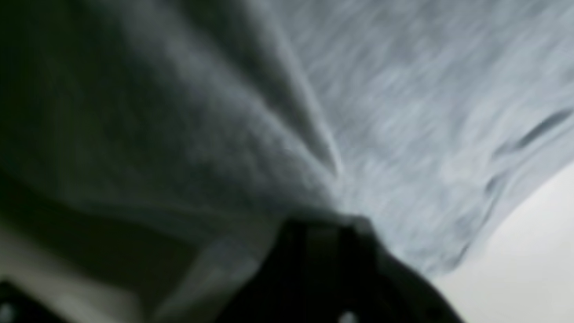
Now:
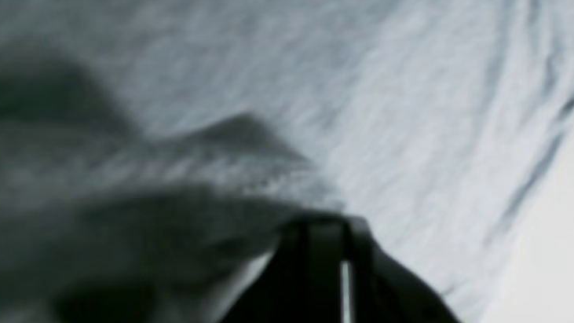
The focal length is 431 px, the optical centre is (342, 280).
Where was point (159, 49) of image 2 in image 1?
out of view
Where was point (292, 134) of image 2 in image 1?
out of view
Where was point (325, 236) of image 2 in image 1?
on the gripper
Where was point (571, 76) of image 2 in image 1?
out of view
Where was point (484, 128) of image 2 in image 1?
out of view
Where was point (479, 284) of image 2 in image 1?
out of view
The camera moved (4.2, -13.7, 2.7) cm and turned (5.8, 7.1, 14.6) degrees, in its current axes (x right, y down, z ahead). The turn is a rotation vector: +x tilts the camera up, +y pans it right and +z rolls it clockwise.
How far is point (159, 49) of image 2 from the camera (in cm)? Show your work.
In image 1: out of view, so can't triangulate
Depth ≈ 12.0 cm
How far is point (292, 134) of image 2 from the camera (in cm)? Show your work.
In image 1: out of view, so can't triangulate
Depth ≈ 15.4 cm
